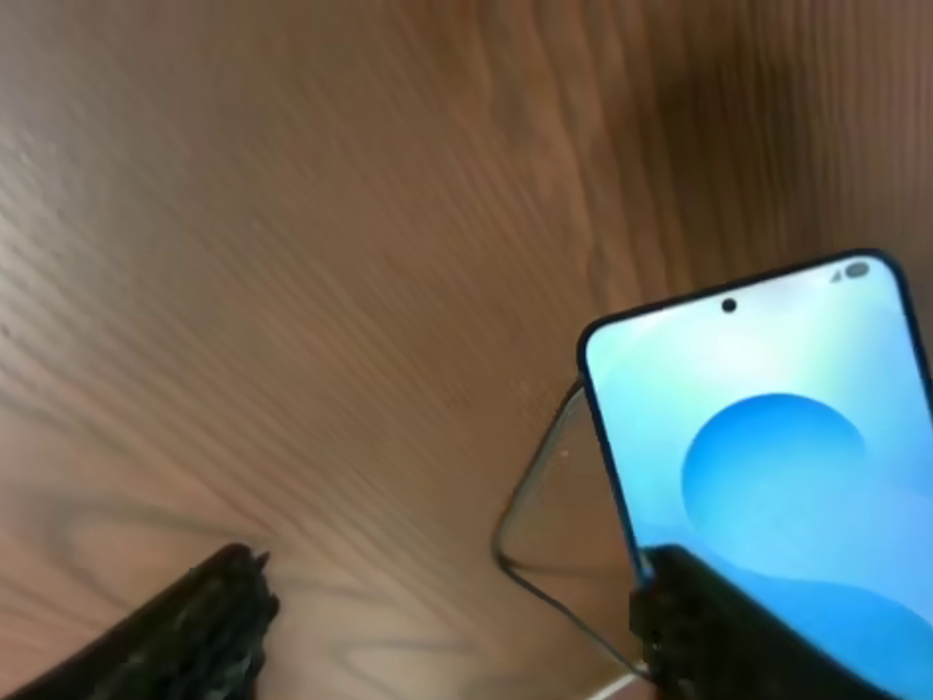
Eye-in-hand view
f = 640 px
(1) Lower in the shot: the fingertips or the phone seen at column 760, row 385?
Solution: The fingertips.
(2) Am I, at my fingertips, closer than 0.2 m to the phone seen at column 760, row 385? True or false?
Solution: True.
